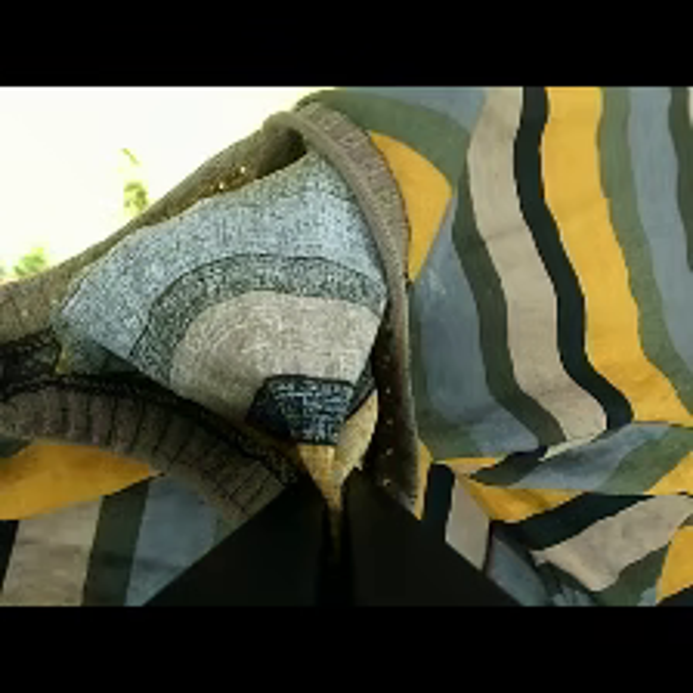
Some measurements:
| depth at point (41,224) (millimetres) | 234 |
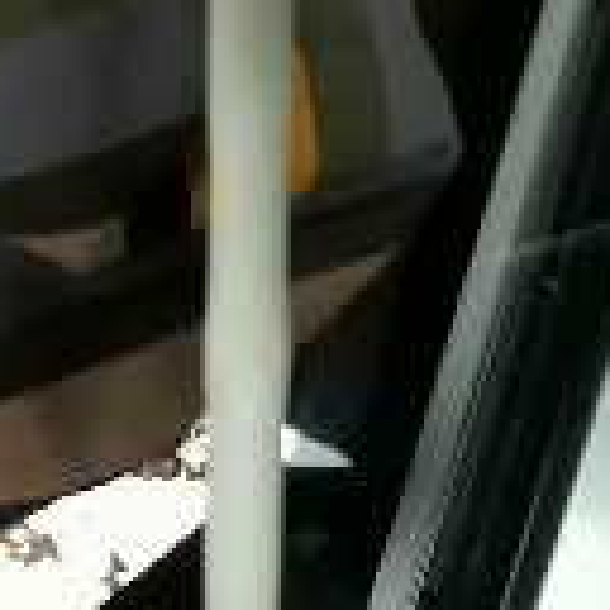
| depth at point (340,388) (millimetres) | 293 |
